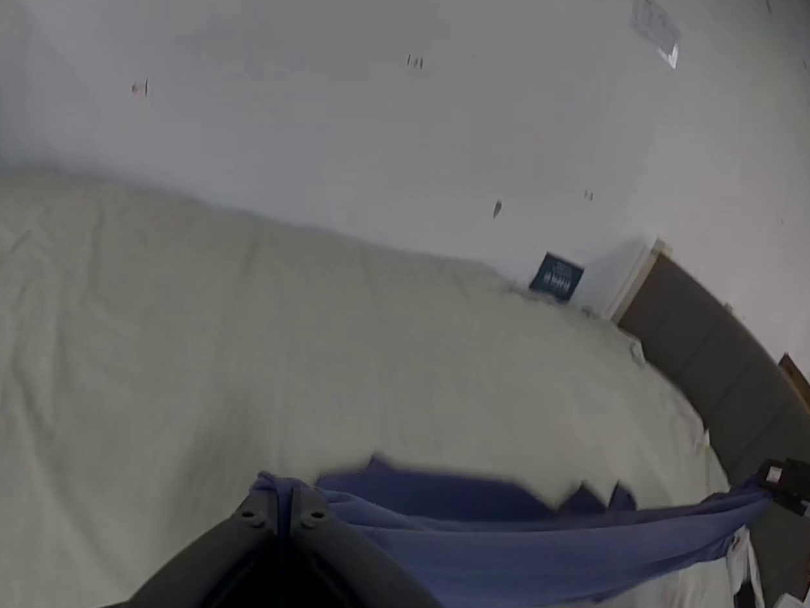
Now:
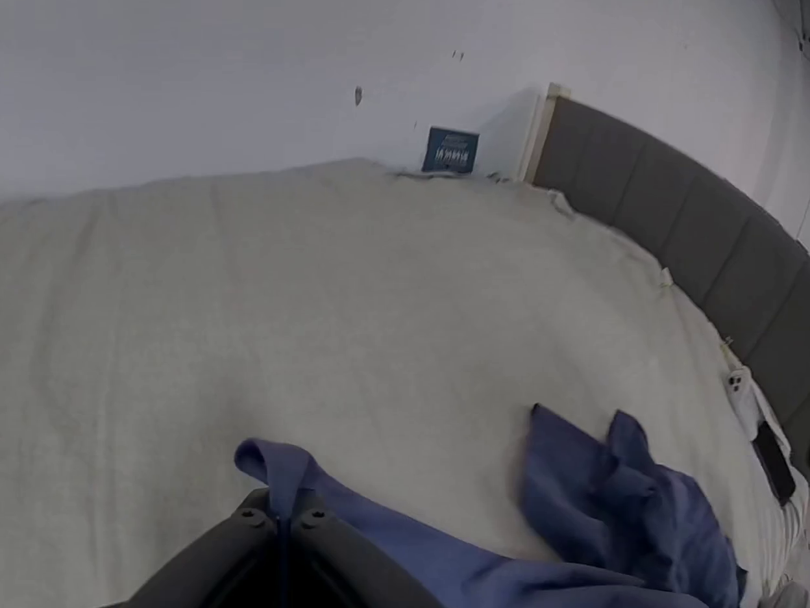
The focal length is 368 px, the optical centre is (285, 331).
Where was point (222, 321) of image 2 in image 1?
[374, 379]
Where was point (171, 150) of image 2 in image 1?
[326, 202]
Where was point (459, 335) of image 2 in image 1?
[541, 445]
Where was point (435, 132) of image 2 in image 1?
[549, 258]
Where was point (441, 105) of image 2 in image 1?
[559, 235]
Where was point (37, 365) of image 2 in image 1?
[214, 363]
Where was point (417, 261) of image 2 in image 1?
[519, 375]
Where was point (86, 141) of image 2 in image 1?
[254, 166]
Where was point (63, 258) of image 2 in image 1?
[230, 270]
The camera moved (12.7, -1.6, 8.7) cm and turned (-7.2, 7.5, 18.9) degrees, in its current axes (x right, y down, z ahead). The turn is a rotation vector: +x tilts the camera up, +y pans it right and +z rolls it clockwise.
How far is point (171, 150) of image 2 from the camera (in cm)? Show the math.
In image 1: (326, 202)
Lens distortion: too large to triangulate
Depth by eye ≈ 76.5 cm
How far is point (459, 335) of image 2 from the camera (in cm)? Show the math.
In image 1: (541, 445)
Lens distortion: too large to triangulate
Depth by eye ≈ 39.1 cm
